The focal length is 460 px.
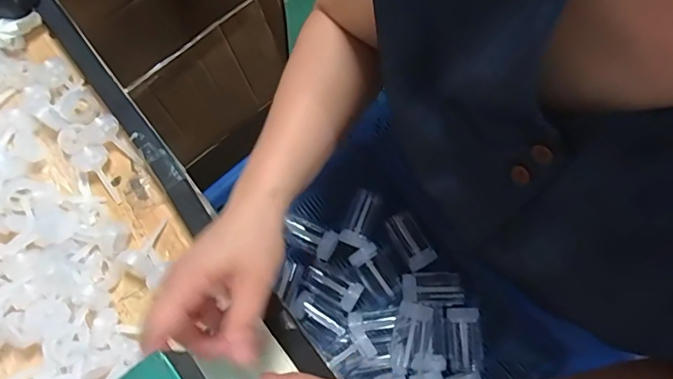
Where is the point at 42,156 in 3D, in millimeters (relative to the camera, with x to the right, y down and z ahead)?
(-308, -35, 478)

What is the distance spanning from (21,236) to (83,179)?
3.01 inches

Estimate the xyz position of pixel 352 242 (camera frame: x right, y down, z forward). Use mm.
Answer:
(18, 60, 517)

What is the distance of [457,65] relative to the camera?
9.95 inches

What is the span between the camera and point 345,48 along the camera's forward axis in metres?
0.366

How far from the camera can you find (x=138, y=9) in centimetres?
85.3

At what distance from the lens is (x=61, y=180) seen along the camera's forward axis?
470 mm

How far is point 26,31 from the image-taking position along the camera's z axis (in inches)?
20.40

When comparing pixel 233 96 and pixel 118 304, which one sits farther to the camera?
pixel 233 96

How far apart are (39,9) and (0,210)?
9.36 inches

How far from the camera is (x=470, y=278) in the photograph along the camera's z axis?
496 millimetres

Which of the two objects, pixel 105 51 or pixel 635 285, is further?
pixel 105 51

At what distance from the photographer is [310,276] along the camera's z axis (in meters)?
0.518

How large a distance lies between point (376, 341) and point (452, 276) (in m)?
0.110

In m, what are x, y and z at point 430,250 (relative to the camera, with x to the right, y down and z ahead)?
(0.104, 0.068, 0.502)

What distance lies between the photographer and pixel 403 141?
1.006 ft

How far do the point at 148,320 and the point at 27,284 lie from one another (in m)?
0.211

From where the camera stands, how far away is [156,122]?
0.637 metres

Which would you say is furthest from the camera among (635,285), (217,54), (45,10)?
(217,54)

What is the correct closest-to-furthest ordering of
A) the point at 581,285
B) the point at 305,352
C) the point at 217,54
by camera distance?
the point at 581,285 → the point at 305,352 → the point at 217,54

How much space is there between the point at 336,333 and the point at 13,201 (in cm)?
35.0

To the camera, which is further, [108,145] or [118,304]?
[108,145]

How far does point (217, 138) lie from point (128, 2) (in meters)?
0.360
